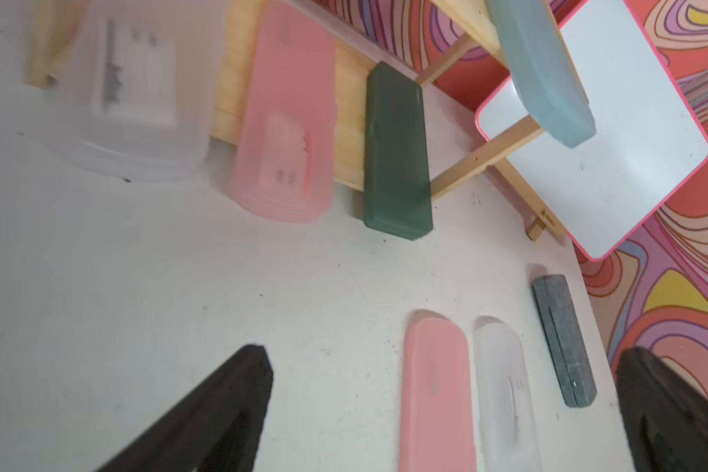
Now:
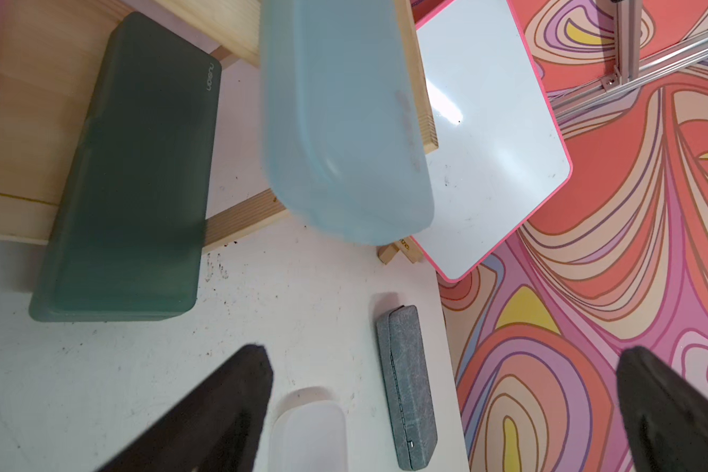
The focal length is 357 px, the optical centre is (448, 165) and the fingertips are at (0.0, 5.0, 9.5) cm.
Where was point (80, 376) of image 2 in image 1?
[380, 266]
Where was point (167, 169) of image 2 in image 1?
[408, 150]
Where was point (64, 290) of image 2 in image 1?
[378, 207]
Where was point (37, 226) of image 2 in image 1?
[358, 179]
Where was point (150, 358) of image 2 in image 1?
[406, 266]
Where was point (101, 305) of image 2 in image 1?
[394, 218]
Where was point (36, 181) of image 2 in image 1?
[355, 156]
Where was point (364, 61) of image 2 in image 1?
[546, 48]
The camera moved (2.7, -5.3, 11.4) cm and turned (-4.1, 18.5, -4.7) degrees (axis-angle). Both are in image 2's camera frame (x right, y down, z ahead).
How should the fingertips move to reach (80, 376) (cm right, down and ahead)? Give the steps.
Same point in image 1: (380, 266)
Lens distortion: small
With the camera's turn undone = (380, 266) rotated by (4.1, -18.5, 4.7) degrees = (242, 238)
Disparity in x = 242 − 80 = 162 px
Pixels from centre = 242 − 448 = -206 px
Depth = (focal length × move right − pixels from centre × move ahead) / disparity = (357 × 2.7 − (-206) × 11.4) / 162 = (963.9 − (-2348.4)) / 162 = 3312.3 / 162 = 20.4 cm
Right of the camera ≈ -21.1 cm
Down from the camera ≈ 11.4 cm
Offset = (right, down, depth) − fingertips = (-21.1, 11.4, 20.4) − (0.0, 5.0, 9.5) = (-21.1, 6.4, 10.9) cm
Is that point where the fingertips would close? no
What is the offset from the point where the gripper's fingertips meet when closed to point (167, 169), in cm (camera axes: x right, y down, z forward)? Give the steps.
Same point in image 1: (408, 150)
Lens distortion: small
With the camera's turn undone = (408, 150) rotated by (4.1, -18.5, 4.7) degrees = (284, 113)
Disparity in x = 284 − 167 = 117 px
Pixels from centre = 284 − 448 = -164 px
Depth = (focal length × move right − pixels from centre × move ahead) / disparity = (357 × 2.7 − (-164) × 11.4) / 117 = (963.9 − (-1869.6)) / 117 = 2833.5 / 117 = 24.2 cm
Right of the camera = (x − centre x) × depth / focal length = (167 − 448) × 24.2 / 357 = -19.0 cm
Down from the camera = (y − centre y) × depth / focal length = (169 − 165) × 24.2 / 357 = 0.3 cm
Offset = (right, down, depth) − fingertips = (-19.0, 0.3, 24.2) − (0.0, 5.0, 9.5) = (-19.0, -4.7, 14.7) cm
Is that point where the fingertips would close? no
